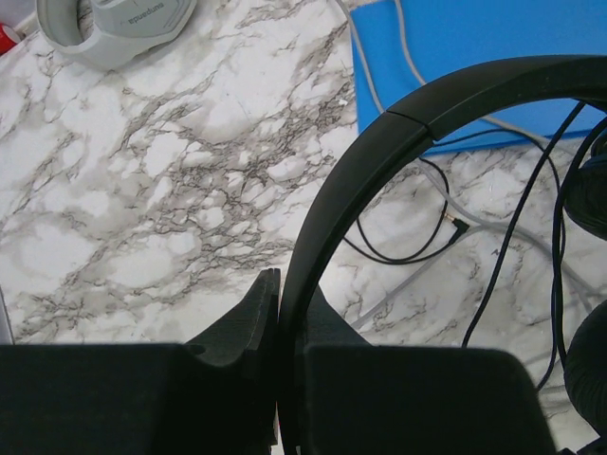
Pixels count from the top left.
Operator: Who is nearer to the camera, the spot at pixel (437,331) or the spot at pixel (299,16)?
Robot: The spot at pixel (437,331)
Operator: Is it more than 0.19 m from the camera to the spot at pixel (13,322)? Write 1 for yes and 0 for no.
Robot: 1
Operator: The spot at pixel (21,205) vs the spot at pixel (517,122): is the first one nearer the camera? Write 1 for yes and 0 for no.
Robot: 0
